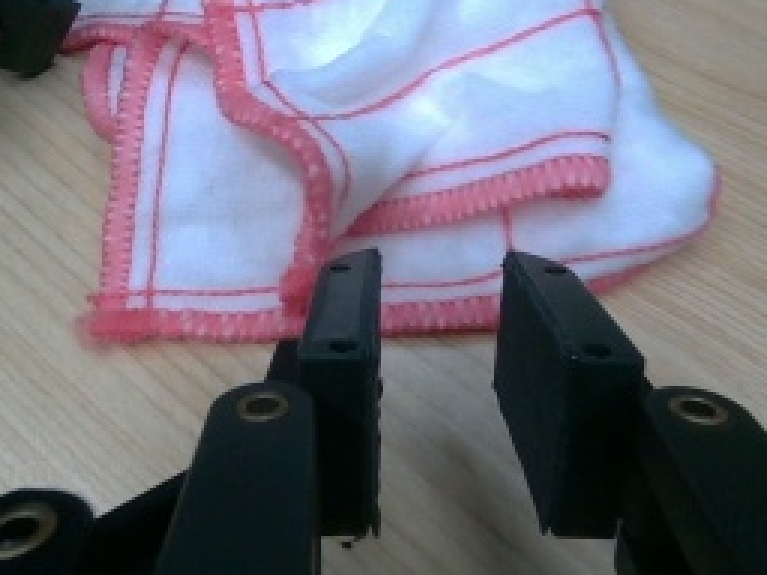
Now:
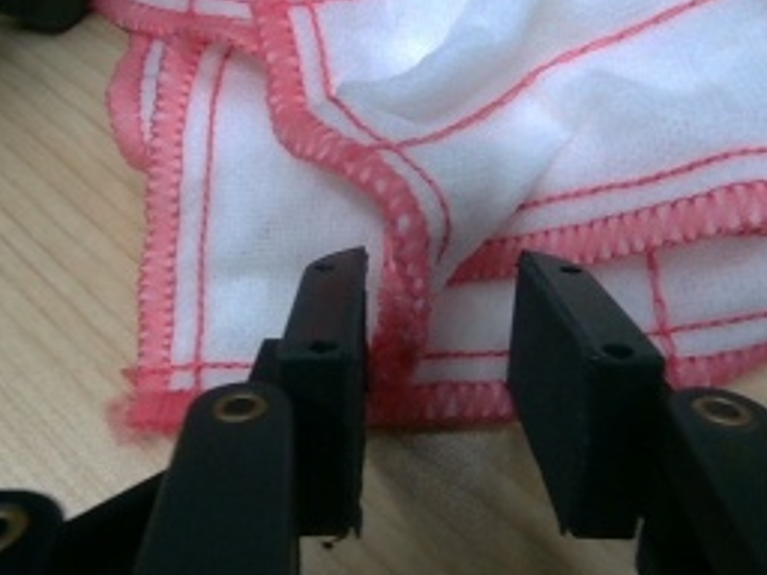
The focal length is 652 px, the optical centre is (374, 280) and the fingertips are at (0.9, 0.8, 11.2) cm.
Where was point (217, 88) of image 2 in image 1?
[173, 74]
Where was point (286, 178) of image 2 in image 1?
[226, 147]
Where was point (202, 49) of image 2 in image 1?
[162, 42]
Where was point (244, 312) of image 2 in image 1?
[188, 253]
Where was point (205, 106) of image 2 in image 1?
[163, 88]
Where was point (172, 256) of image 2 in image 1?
[131, 206]
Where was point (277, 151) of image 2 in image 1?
[220, 125]
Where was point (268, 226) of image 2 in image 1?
[211, 184]
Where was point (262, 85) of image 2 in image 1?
[210, 72]
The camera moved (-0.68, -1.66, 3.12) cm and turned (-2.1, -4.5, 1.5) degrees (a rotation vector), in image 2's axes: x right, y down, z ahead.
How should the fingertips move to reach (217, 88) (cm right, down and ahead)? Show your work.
Same point in image 1: (173, 74)
Lens distortion: small
Without the rotation = (173, 74) rotated by (2.1, 4.5, -1.5) degrees = (220, 57)
Disparity in y = 57 − 88 = -31 px
Pixels from centre = 57 − 280 = -223 px
Depth = (focal length × move down − pixels from centre × move ahead) ÷ disparity = (652 × (-1.66) − (-223) × 3.12) ÷ (-31) = (-1082.32 − (-695.76)) ÷ (-31) = -386.56 ÷ (-31) = 12.5 cm
Right of the camera = (x − centre x) × depth ÷ focal length = (217 − 374) × 12.5 ÷ 652 = -3.0 cm
Down from the camera = (y − centre y) × depth ÷ focal length = (88 − 280) × 12.5 ÷ 652 = -3.7 cm
From the fingertips = (right, down, depth) − fingertips = (-3.0, -3.7, 12.5) − (0.9, 0.8, 11.2) = (-3.9, -4.5, 1.3) cm
Between the fingers? no
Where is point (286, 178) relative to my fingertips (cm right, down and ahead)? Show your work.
Same point in image 1: (226, 147)
Lens distortion: small
Without the rotation = (226, 147) rotated by (2.1, 4.5, -1.5) degrees = (274, 127)
Disparity in y = 127 − 178 = -51 px
Pixels from centre = 127 − 280 = -153 px
Depth = (focal length × move down − pixels from centre × move ahead) ÷ disparity = (652 × (-1.66) − (-153) × 3.12) ÷ (-51) = (-1082.32 − (-477.36)) ÷ (-51) = -604.96 ÷ (-51) = 11.9 cm
Right of the camera = (x − centre x) × depth ÷ focal length = (286 − 374) × 11.9 ÷ 652 = -1.6 cm
Down from the camera = (y − centre y) × depth ÷ focal length = (178 − 280) × 11.9 ÷ 652 = -1.9 cm
From the fingertips = (right, down, depth) − fingertips = (-1.6, -1.9, 11.9) − (0.9, 0.8, 11.2) = (-2.5, -2.7, 0.7) cm
Between the fingers? no
